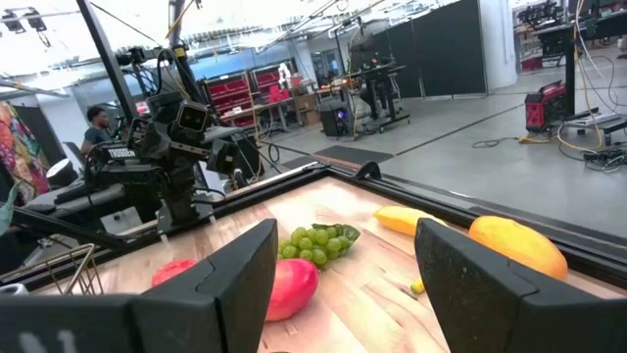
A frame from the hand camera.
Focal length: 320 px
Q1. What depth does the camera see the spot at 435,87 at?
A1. approximately 531.1 centimetres

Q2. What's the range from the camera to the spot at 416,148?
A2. approximately 386.8 centimetres

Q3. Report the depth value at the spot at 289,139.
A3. approximately 503.5 centimetres

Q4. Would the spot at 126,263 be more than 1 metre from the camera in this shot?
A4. no

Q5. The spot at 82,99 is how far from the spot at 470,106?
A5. approximately 567.7 centimetres

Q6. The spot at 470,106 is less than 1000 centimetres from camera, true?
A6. yes

